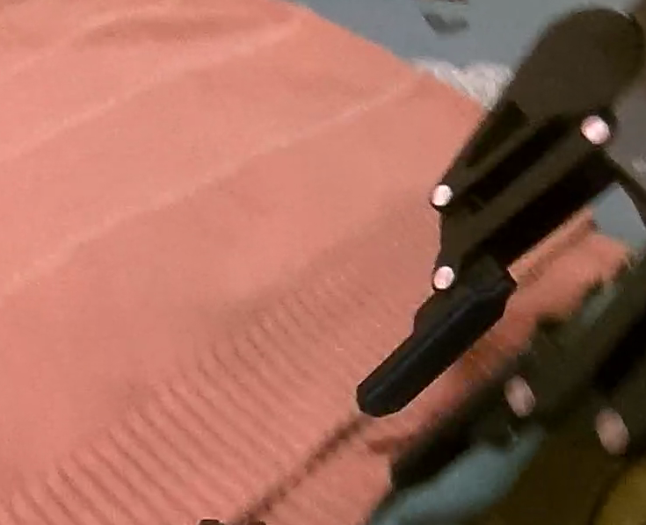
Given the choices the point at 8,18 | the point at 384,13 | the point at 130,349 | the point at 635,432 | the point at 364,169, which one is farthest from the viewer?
the point at 384,13

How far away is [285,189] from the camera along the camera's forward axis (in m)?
0.29

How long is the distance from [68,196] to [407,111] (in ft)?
0.61

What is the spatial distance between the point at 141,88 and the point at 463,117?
0.18 m

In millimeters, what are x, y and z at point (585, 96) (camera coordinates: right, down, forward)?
(68, -45, 158)

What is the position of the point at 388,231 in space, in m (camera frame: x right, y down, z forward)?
(0.028, -0.014, 0.283)

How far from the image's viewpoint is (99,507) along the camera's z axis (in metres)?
0.18

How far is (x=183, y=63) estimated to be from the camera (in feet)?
1.22

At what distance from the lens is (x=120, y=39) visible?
38.9 cm

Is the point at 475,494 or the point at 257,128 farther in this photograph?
the point at 257,128

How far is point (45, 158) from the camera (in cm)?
29.5

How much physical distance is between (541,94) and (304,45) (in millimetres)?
259

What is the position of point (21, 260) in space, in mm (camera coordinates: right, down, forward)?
(-119, -4, 244)

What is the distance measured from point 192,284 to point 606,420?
0.533 feet

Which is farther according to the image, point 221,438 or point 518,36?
point 518,36

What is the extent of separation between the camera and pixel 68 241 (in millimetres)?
255

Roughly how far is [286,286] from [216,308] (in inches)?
1.13

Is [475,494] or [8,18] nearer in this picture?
[475,494]

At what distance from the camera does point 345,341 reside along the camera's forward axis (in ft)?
0.77

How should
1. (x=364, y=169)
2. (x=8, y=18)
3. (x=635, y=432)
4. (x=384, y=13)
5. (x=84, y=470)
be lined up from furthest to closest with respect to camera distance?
(x=384, y=13)
(x=8, y=18)
(x=364, y=169)
(x=84, y=470)
(x=635, y=432)

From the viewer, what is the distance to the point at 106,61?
14.49 inches

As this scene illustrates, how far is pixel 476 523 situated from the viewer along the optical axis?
19.9cm

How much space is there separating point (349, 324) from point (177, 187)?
0.335ft
